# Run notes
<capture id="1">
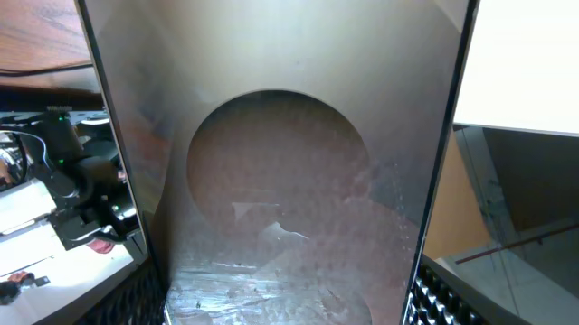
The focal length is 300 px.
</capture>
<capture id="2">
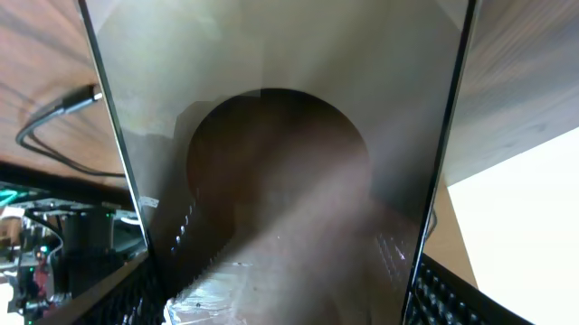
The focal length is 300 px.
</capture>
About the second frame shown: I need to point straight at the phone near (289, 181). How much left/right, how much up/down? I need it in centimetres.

Right 0.1 centimeters, up 3.5 centimeters.

